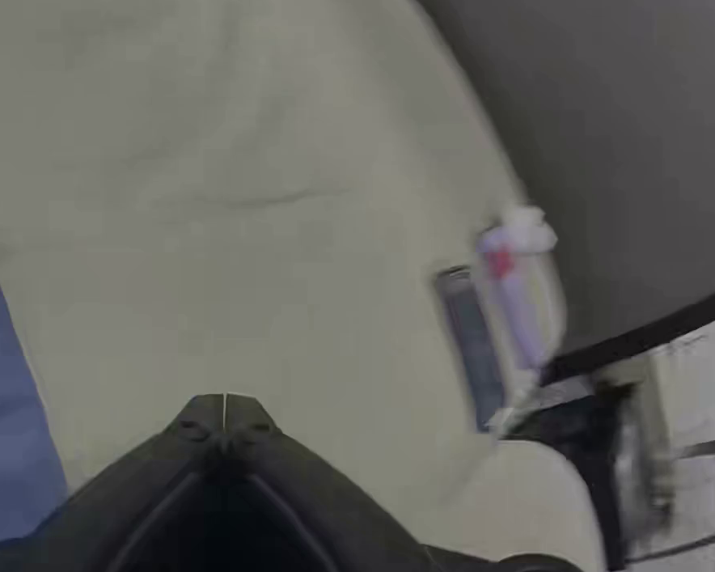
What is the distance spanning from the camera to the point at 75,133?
19.4 cm

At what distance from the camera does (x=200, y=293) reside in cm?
23.2

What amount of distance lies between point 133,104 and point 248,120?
0.281ft

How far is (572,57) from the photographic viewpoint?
0.593 m

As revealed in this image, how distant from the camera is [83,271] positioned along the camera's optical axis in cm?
18.3

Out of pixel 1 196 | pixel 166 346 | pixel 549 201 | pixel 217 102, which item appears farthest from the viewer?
pixel 549 201

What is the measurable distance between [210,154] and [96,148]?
0.249ft

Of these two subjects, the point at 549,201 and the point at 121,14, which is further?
the point at 549,201

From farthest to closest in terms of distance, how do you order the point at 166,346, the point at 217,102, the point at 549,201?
the point at 549,201
the point at 217,102
the point at 166,346

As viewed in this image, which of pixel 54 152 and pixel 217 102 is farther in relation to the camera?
pixel 217 102

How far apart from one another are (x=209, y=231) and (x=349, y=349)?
4.80 inches

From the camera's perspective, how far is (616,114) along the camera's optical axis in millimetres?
584

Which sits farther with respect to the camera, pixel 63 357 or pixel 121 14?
pixel 121 14

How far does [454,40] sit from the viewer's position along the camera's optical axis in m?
0.680

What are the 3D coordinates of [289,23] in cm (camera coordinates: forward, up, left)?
(37.9, 24.3, 5.3)

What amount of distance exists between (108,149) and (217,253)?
8.4 centimetres

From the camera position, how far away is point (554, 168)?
65.4cm

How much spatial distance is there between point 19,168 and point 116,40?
122mm

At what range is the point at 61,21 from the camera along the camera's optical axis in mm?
200

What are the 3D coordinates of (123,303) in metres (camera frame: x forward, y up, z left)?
(0.196, -0.011, 0.108)

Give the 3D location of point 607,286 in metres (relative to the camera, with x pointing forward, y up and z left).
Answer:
(0.647, -0.014, -0.378)

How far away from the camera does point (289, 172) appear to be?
1.025ft

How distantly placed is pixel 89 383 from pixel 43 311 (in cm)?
3.8
